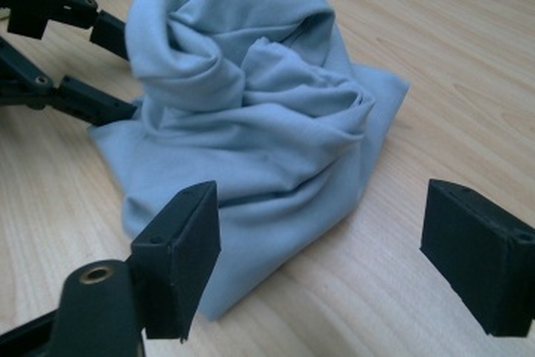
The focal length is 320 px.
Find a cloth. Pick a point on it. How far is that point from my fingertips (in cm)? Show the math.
Where the fingertips would meet: at (316, 197), depth: about 11.2 cm
Cloth: at (263, 116), depth: about 13.4 cm
Ahead = object depth - fingertip depth = 13.4 - 11.2 = 2.2 cm
Right of the fingertips: about -2.0 cm
Down from the fingertips: about -3.2 cm
Total distance = sqrt(ahead^2 + right^2 + down^2) = sqrt(2.2^2 + (-2.0)^2 + (-3.2)^2) = 4.4 cm
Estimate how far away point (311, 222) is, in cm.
14.9
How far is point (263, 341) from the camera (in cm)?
13.8
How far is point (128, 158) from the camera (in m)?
0.18
